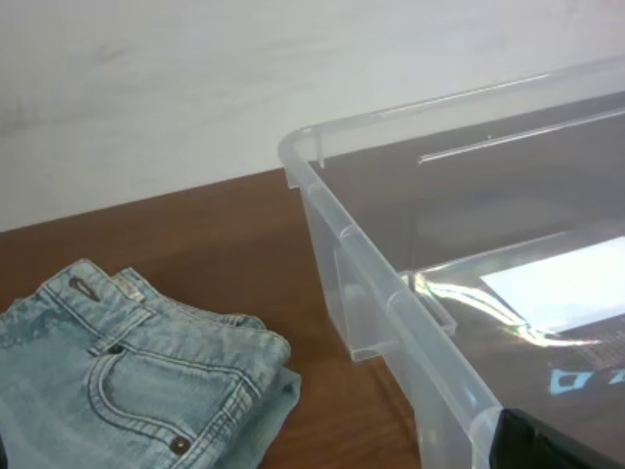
gripper nearer the blue jeans at (135, 386) vs the container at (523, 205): the blue jeans
